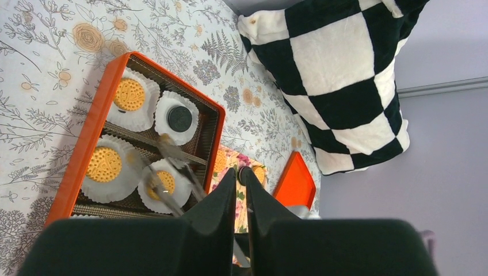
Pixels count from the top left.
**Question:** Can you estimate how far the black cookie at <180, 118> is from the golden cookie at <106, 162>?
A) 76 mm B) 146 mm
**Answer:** B) 146 mm

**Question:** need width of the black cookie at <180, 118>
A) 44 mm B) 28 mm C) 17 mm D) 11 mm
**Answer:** A) 44 mm

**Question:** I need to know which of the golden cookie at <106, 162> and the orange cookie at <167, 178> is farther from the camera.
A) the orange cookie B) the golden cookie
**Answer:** A) the orange cookie

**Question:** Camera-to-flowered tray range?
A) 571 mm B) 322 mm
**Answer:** A) 571 mm

